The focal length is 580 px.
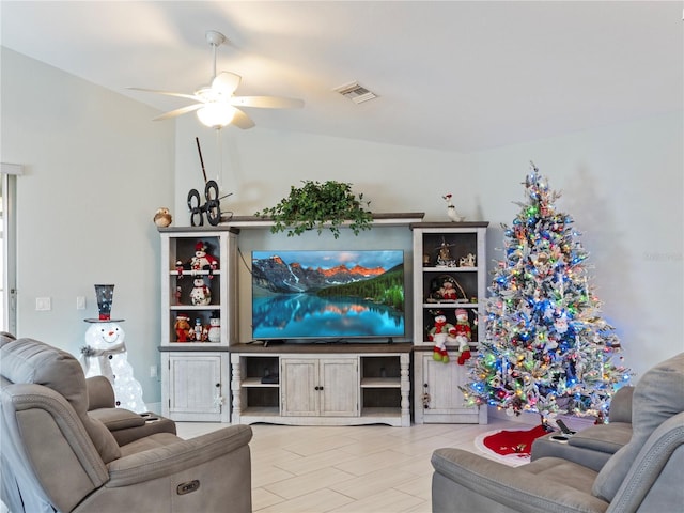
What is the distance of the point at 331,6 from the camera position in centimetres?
313

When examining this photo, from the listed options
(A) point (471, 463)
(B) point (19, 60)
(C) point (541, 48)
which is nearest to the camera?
(A) point (471, 463)

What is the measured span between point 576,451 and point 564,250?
199cm

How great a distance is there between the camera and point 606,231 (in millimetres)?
4637

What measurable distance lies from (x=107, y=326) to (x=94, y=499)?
3.06 metres

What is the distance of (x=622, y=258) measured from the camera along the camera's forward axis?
4.52m

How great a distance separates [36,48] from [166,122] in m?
1.36

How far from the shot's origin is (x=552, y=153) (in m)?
5.00

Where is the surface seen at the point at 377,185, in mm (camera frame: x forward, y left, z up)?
(5648, -348, 691)

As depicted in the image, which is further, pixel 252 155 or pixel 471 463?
pixel 252 155

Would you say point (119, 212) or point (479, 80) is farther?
point (119, 212)

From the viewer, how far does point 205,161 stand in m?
5.82

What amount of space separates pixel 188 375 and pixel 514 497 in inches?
153

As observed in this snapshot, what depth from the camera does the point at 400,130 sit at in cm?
518

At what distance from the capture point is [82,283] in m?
5.23

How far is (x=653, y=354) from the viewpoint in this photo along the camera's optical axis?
14.1 ft

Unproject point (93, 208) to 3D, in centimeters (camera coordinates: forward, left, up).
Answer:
(533, 228, 44)

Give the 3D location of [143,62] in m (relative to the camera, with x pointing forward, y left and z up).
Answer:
(4.52, 1.54, 1.51)

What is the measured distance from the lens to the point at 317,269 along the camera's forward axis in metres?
5.38

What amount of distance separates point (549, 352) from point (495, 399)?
536 mm

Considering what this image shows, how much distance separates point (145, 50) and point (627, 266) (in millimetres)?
3993

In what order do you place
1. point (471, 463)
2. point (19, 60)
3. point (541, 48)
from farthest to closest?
point (19, 60), point (541, 48), point (471, 463)

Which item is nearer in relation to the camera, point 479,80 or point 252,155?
point 479,80
